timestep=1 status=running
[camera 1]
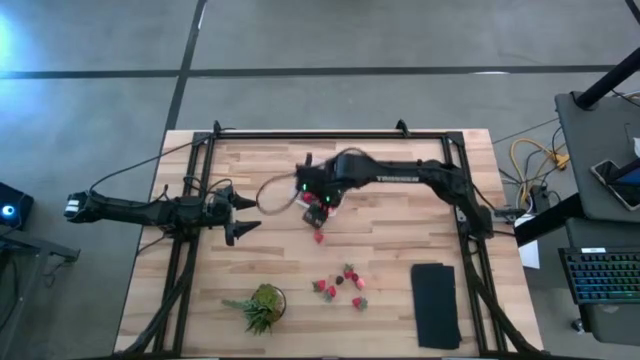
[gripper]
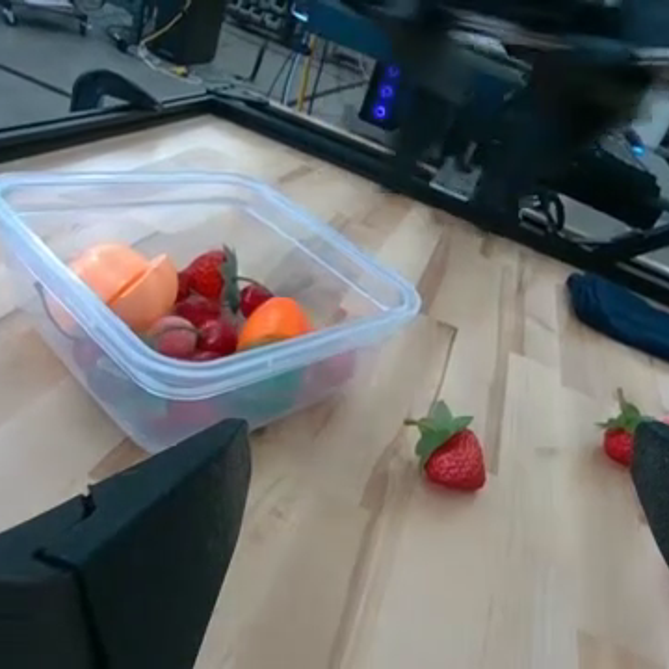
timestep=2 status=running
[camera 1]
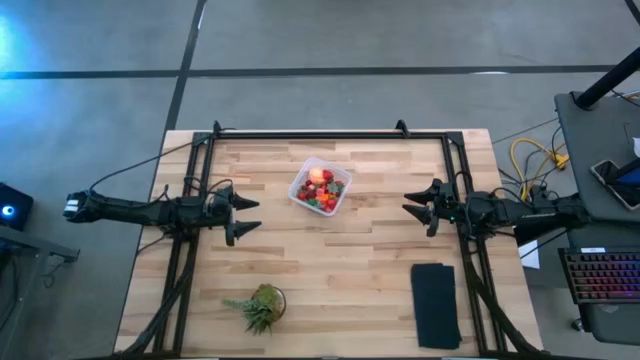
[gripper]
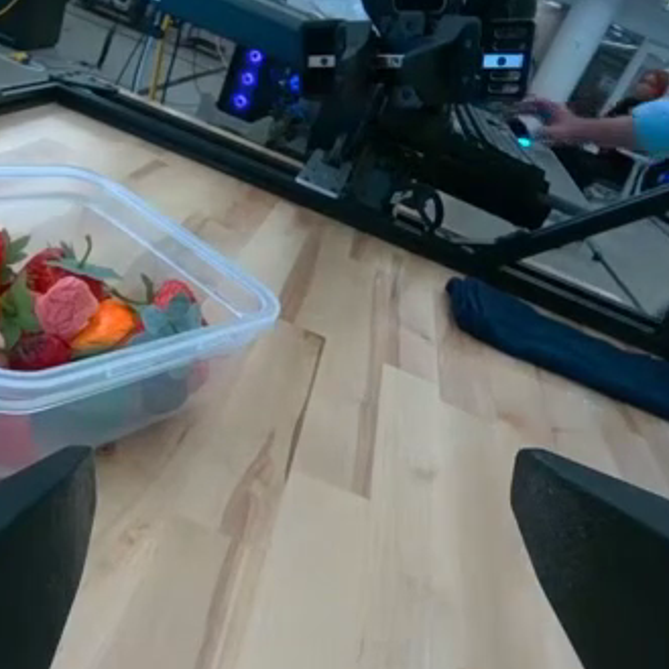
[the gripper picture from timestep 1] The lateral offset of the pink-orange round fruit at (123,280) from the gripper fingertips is 146 mm left.
